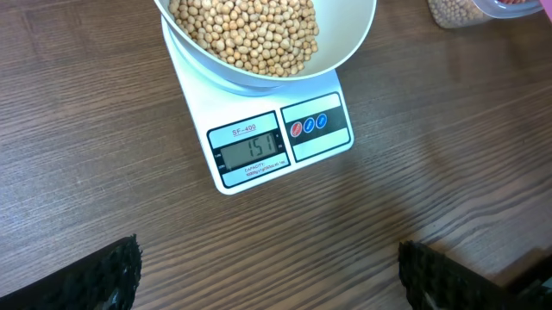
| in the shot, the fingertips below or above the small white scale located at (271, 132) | below |
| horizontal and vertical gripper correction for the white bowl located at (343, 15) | 0.056 m to the right / 0.075 m up |
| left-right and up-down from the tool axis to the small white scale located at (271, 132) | 0.005 m to the left / 0.024 m down |
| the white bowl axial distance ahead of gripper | 0.190 m |
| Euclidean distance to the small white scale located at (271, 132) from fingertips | 0.178 m |
